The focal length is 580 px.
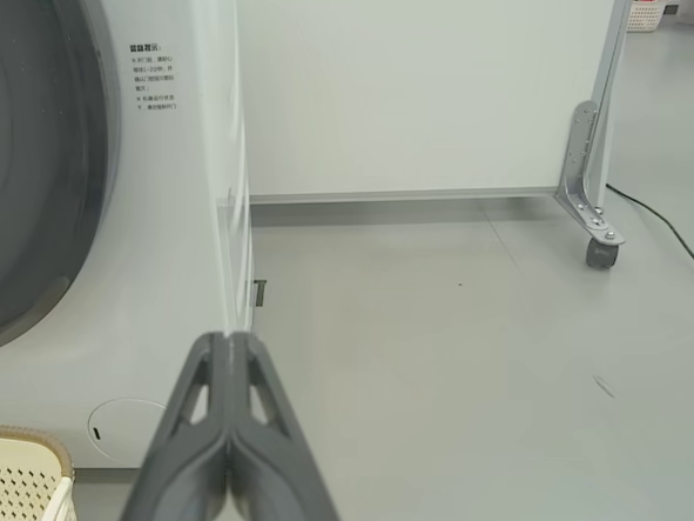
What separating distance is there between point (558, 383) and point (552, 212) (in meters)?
0.488

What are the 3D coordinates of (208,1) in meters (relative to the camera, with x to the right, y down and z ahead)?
(-0.091, -0.170, 0.380)

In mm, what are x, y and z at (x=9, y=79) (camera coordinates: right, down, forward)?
(-212, -118, 337)

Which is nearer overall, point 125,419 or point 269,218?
point 125,419

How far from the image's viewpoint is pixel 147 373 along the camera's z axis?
0.506 meters

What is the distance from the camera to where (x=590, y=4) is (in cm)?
94.4

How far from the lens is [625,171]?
1388 millimetres

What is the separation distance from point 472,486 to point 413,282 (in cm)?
39.4

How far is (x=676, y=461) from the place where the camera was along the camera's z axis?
709 millimetres

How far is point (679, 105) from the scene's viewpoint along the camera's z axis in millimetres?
1754

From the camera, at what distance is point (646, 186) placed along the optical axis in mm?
1328

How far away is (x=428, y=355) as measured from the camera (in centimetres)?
83.4

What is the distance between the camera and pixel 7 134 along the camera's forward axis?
1.155ft

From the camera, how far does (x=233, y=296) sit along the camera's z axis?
528 millimetres

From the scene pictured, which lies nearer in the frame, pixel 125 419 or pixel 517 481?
pixel 125 419

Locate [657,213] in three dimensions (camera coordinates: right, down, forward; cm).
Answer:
(55.0, -8.3, 122.0)

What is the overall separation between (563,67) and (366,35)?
0.303 m

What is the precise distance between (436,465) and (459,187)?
0.565 meters

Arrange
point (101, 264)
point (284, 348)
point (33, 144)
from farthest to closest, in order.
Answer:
1. point (284, 348)
2. point (101, 264)
3. point (33, 144)

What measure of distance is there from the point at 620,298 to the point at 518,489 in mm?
430

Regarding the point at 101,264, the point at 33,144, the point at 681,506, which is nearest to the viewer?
the point at 33,144

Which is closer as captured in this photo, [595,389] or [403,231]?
[595,389]

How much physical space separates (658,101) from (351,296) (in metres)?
1.240
